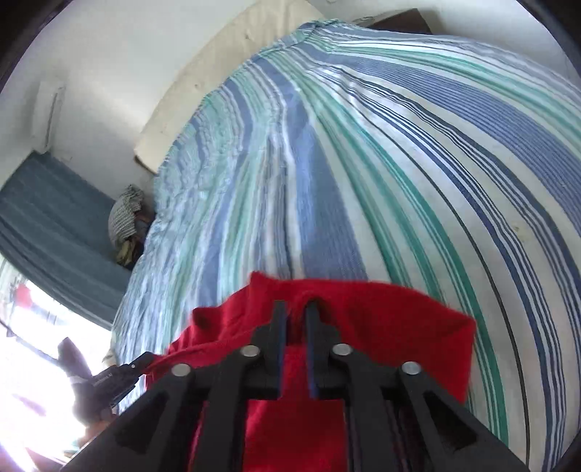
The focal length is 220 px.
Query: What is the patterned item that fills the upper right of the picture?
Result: A striped sheet
Query: I want to know how far the red sweater seen at (399, 327) is from the camera. Measure in centimetres. Tell me briefly.
Result: 11.1cm.
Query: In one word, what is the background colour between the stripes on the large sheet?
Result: White
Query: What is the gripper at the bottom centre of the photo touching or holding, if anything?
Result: It is gripping a piece of red fabric.
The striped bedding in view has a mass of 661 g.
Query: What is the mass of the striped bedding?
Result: 661 g
